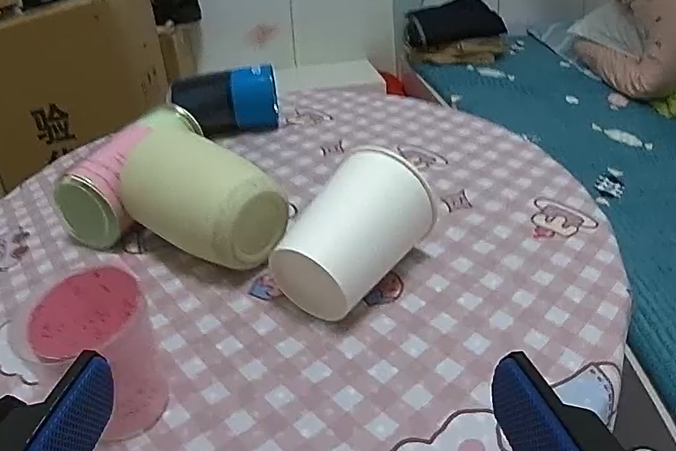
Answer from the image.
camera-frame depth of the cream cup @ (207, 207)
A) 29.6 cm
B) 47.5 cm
A)
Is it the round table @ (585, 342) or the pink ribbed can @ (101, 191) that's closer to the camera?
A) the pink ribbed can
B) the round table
B)
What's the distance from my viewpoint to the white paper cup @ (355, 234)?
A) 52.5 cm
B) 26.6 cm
B)
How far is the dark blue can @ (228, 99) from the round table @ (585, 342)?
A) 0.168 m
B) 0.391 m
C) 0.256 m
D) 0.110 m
B)
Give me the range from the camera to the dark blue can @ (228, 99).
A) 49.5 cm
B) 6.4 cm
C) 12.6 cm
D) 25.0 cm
A)
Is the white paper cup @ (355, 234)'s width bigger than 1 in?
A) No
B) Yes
B)
